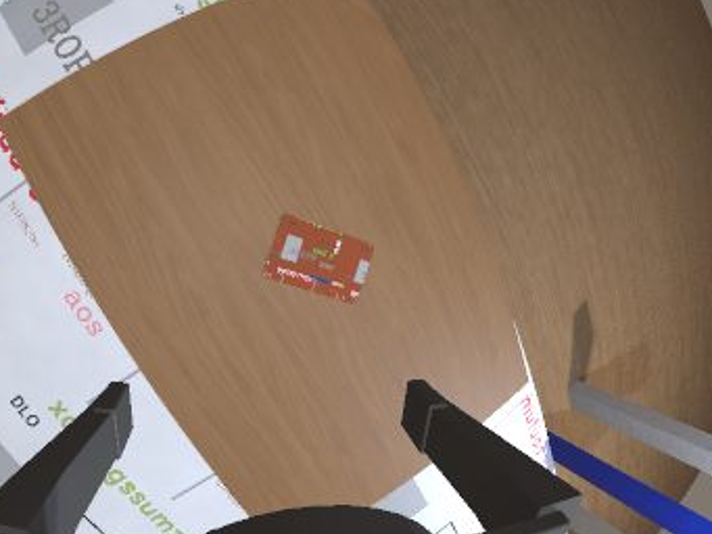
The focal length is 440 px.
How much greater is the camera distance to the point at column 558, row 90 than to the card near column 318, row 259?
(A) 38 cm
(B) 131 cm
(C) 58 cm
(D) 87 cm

B

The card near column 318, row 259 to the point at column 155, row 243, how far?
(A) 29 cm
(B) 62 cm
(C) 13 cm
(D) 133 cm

C

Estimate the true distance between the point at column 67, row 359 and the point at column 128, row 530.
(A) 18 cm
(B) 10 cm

A

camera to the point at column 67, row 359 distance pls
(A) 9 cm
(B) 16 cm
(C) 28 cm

C

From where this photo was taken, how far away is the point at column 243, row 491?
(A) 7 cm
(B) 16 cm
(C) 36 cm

C

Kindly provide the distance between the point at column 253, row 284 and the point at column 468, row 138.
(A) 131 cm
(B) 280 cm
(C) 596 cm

A

